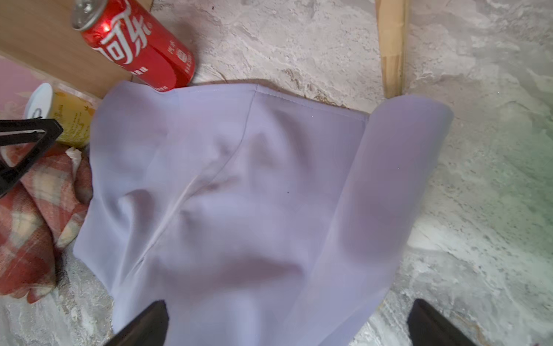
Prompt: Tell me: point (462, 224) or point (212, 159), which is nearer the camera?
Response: Point (462, 224), by the look of it.

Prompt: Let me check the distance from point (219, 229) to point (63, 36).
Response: Around 12.1 in.

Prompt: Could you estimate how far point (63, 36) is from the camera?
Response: Estimated at 12.7 in.

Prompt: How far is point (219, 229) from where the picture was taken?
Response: Around 10.0 in.

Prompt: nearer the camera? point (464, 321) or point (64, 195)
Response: Point (464, 321) sits closer.

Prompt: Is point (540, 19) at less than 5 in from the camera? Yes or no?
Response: No.

